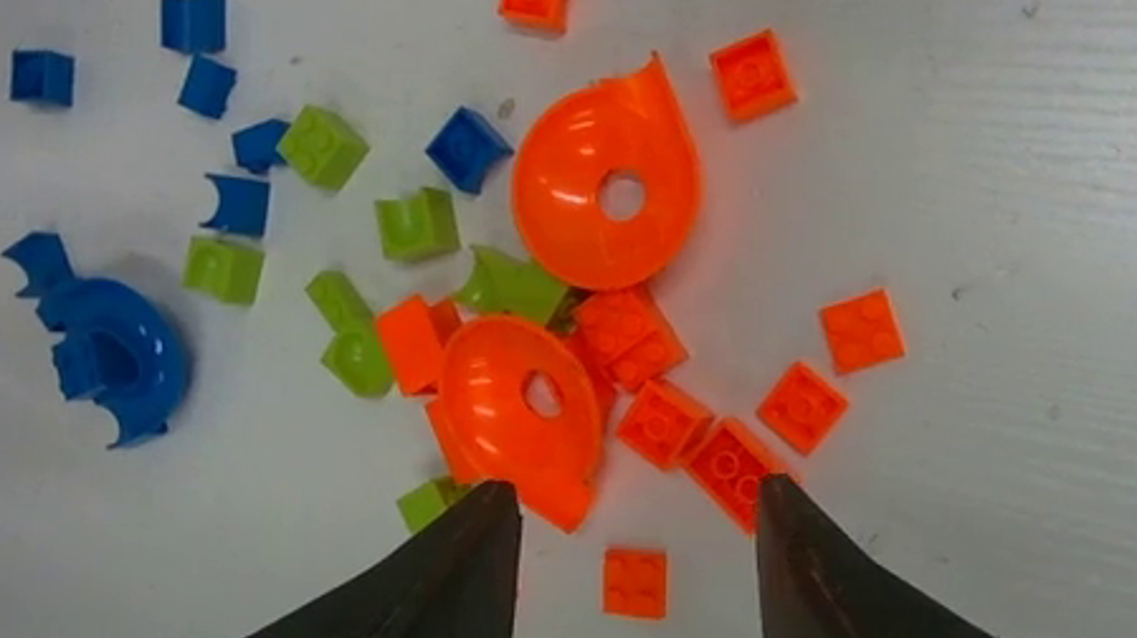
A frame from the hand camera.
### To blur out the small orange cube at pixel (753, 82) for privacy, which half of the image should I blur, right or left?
Right.

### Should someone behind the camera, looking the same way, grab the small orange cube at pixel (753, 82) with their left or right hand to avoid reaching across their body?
Right.

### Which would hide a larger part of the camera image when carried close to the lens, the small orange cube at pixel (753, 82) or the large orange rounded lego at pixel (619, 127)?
The large orange rounded lego.

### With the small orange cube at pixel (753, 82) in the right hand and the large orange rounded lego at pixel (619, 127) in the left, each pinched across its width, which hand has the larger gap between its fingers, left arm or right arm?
Left arm.

